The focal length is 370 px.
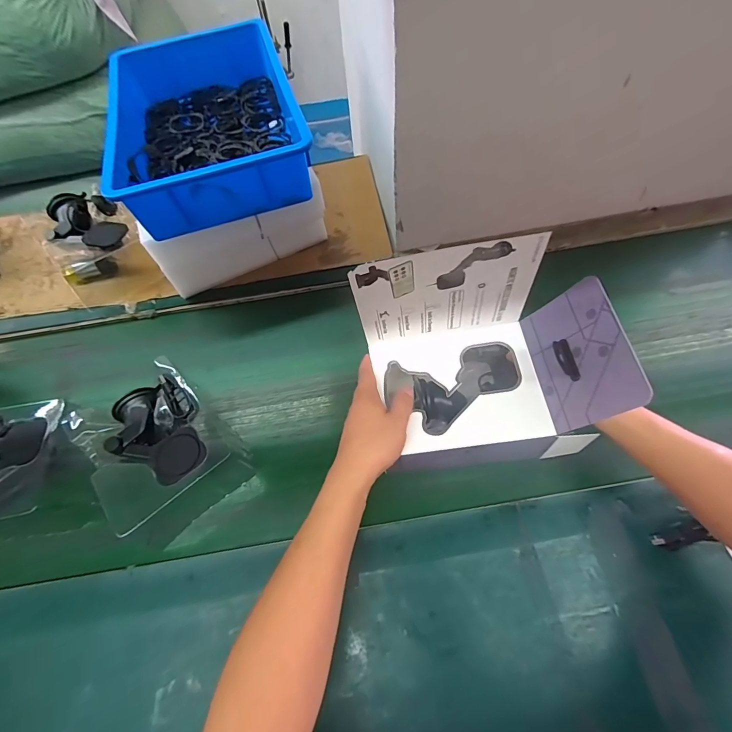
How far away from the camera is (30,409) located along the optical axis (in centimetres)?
51.6

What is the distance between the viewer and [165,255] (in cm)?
57.0

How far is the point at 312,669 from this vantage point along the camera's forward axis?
0.998 feet

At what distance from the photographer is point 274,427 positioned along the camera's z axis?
53.7 cm

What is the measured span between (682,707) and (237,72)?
110.4cm

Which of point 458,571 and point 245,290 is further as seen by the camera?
point 245,290

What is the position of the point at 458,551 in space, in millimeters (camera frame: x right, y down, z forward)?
(108, 216, 434)

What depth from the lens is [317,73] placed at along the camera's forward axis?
6.809 feet

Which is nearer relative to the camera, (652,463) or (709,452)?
(709,452)

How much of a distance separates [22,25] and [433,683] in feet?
5.663

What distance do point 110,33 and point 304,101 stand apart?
1.205 metres

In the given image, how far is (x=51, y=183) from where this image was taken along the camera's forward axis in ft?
4.941

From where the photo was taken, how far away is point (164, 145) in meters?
0.615

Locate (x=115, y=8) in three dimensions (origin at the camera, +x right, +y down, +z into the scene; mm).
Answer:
(-744, -1062, 1108)

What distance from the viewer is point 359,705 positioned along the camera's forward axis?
38.3cm

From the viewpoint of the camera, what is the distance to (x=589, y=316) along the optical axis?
0.399m

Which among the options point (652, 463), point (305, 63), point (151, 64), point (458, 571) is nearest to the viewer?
point (652, 463)

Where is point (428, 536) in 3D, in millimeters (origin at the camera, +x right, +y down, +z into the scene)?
(73, 201, 440)

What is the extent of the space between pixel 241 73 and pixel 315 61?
5.638 feet

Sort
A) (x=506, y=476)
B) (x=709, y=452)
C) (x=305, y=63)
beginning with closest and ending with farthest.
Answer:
(x=709, y=452)
(x=506, y=476)
(x=305, y=63)

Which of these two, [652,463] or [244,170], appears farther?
[244,170]

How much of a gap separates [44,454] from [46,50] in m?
1.284

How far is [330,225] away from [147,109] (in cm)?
40.9
